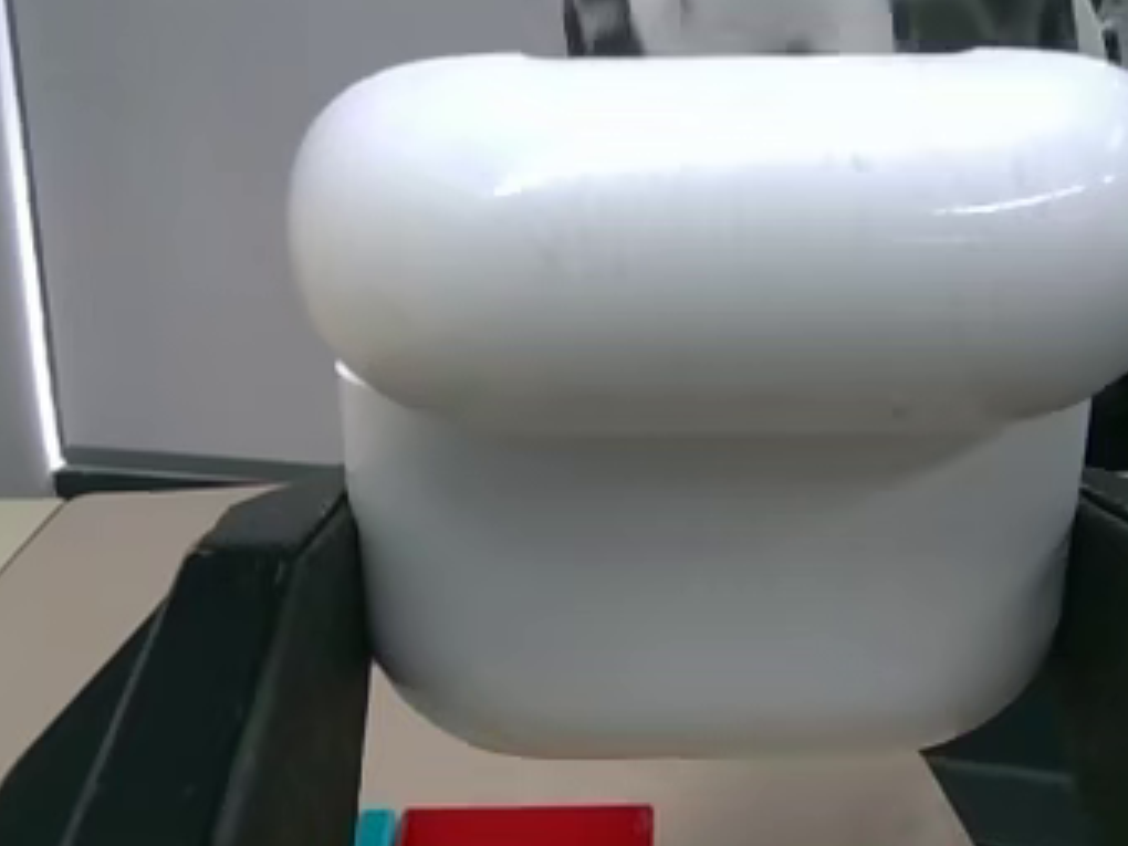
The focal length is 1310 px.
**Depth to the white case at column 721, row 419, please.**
7.7 centimetres

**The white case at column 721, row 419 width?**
4.7 centimetres

